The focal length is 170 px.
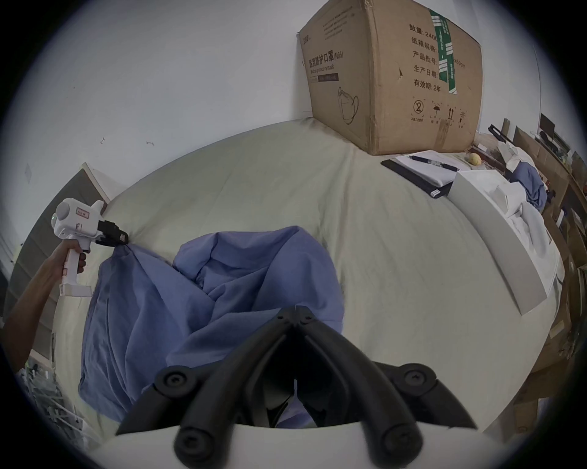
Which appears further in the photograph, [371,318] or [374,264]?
[374,264]

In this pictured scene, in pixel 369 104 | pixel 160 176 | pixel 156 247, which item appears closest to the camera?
pixel 156 247

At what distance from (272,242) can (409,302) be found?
0.176 meters

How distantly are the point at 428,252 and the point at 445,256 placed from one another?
0.098ft

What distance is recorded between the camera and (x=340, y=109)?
0.476 meters

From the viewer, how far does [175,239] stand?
0.977 ft

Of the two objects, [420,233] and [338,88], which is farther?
[338,88]

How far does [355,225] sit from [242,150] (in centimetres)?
50.8

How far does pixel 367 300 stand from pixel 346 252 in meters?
0.070

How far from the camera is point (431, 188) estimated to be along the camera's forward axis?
0.881 ft

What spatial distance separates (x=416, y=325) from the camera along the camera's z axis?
0.465 feet

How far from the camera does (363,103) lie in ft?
1.125

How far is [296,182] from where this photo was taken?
34.8 centimetres

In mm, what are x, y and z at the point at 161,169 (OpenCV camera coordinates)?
(-713, -355, 723)

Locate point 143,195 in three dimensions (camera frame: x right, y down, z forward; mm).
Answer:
(-622, -163, 533)

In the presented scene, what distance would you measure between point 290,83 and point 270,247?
0.908m

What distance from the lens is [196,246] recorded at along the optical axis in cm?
20.9

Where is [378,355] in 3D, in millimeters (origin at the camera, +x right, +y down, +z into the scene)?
(85, 121, 134)

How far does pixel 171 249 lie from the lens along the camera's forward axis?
280 millimetres

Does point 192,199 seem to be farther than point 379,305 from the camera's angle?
Yes

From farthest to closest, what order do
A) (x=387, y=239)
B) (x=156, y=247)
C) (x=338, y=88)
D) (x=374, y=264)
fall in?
(x=338, y=88), (x=156, y=247), (x=387, y=239), (x=374, y=264)

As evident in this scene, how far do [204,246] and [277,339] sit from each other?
174 mm

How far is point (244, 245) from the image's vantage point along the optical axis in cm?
20.2
